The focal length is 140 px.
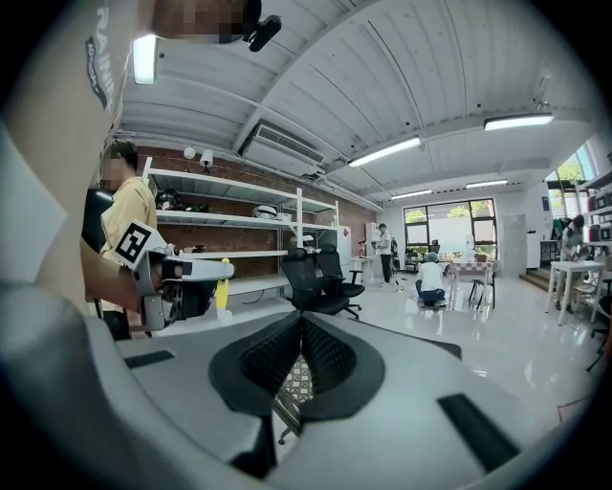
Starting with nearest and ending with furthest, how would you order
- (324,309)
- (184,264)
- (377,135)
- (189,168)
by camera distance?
(184,264) < (324,309) < (189,168) < (377,135)

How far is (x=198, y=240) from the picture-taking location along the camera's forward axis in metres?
1.758

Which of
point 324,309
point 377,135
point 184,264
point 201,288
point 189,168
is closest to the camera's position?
point 184,264

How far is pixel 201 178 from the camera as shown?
1.285 metres

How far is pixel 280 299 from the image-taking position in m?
2.322

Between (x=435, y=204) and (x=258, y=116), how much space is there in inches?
219.56

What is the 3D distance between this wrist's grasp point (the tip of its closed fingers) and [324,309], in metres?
1.377

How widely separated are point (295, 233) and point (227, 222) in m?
1.002

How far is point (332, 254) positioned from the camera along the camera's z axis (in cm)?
245.2

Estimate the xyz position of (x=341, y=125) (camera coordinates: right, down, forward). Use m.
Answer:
(0.549, -1.753, 1.801)

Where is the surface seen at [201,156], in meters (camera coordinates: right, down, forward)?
(-1.637, -1.341, 1.776)

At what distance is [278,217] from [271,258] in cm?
89.0

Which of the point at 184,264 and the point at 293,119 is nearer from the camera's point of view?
the point at 184,264

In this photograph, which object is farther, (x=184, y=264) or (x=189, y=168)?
(x=189, y=168)

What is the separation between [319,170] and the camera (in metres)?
2.814

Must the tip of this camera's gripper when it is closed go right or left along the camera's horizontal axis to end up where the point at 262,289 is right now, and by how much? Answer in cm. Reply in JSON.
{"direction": "left", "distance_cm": 53.2}

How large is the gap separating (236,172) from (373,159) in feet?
7.380

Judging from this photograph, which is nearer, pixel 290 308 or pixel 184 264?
pixel 184 264

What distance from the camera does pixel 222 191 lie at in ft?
5.711

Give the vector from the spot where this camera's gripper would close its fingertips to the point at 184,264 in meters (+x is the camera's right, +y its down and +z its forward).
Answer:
(-0.157, -0.022, 0.053)

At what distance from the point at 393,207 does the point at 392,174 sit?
2.262 metres

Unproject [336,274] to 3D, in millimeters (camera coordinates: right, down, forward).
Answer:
(495, 526, 2273)

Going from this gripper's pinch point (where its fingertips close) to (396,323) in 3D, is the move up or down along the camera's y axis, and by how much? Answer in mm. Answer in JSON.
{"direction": "down", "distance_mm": 1100}

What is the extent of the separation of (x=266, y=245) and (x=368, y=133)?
2558 mm

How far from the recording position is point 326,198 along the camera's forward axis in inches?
142.23

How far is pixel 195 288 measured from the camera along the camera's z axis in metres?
0.195

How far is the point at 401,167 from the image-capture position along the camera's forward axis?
2.719 meters
